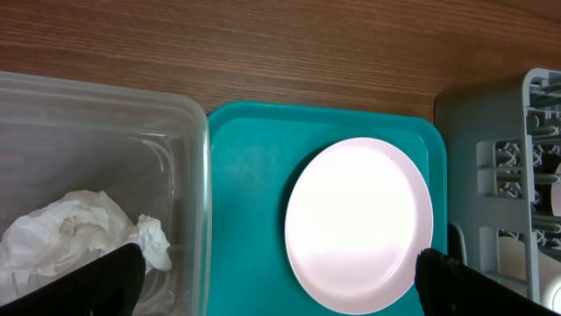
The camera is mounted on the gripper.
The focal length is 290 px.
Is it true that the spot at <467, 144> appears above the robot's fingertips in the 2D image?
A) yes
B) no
A
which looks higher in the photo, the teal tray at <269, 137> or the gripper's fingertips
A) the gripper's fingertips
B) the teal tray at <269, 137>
B
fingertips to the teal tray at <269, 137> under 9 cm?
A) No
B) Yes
A
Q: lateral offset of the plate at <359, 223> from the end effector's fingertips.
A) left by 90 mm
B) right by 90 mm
B
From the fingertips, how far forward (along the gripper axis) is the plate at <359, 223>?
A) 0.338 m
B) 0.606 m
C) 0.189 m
C
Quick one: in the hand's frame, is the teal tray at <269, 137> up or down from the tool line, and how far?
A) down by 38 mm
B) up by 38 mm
A
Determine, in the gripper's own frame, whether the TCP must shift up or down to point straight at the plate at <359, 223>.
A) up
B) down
B
